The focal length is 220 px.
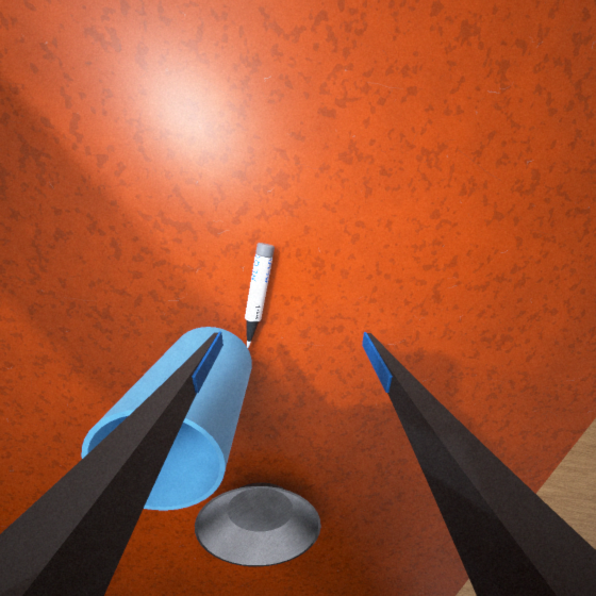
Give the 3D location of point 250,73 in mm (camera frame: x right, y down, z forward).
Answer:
(-32, -152, 153)

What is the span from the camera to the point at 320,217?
0.599 ft

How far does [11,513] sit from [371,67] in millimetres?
589

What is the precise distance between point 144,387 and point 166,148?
165mm

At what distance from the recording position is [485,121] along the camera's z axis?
0.547ft

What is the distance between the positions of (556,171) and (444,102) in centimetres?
10.9

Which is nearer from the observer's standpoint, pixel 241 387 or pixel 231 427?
pixel 231 427

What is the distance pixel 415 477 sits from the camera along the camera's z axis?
0.280 meters

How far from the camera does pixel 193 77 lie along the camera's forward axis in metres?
0.152

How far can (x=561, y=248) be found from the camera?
0.651 ft

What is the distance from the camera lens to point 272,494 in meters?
0.273

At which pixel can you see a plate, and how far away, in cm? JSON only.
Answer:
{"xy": [258, 526], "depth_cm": 29.0}

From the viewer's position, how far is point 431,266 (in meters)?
0.199

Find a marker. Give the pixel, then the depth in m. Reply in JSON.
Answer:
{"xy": [258, 287], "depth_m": 0.184}

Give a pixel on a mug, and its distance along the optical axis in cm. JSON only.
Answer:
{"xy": [205, 414], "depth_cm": 12.7}

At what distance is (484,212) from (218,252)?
0.734ft

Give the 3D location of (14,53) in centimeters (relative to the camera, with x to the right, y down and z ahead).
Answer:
(-18.3, -15.8, 14.5)

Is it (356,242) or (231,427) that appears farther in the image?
(356,242)

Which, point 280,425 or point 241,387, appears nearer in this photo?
point 241,387

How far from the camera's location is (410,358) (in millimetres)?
227
